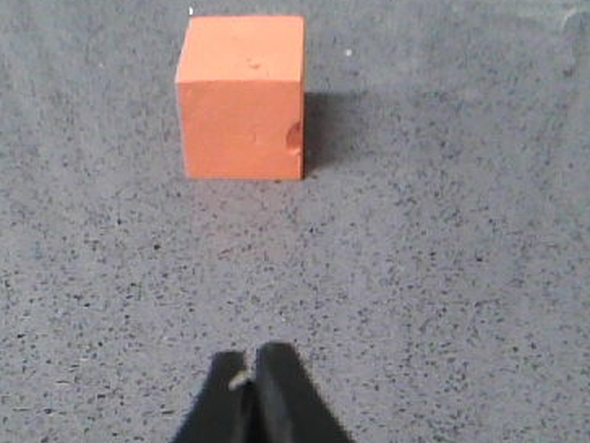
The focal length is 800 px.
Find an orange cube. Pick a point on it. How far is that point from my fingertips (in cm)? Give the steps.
Where the fingertips would meet: at (271, 409), depth ≈ 11.7 cm
Orange cube: at (242, 117), depth ≈ 38.3 cm
Ahead = object depth − fingertip depth = 38.3 − 11.7 = 26.6 cm
Right of the fingertips ≈ -0.7 cm
Down from the fingertips ≈ -6.7 cm
Distance = √(ahead² + right² + down²) = √(26.6² + (-0.7)² + (-6.7)²) = 27.4 cm
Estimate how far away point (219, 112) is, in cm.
38.2
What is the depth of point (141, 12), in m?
0.542
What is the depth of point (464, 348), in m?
0.325
